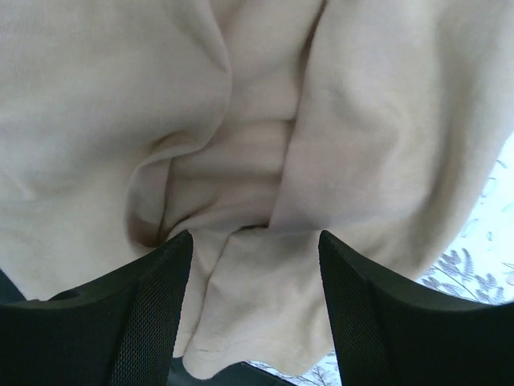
How far to the side of the end effector does the cloth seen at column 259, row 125 lie? Answer in a sentence. Taken left-right from the claw, the cloth is located 2mm to the right.
Tell me how much farther the gripper must advance to line up with the cloth. Answer in a sentence. The forward distance from the fingertips along the tool axis to the cloth is 26mm.
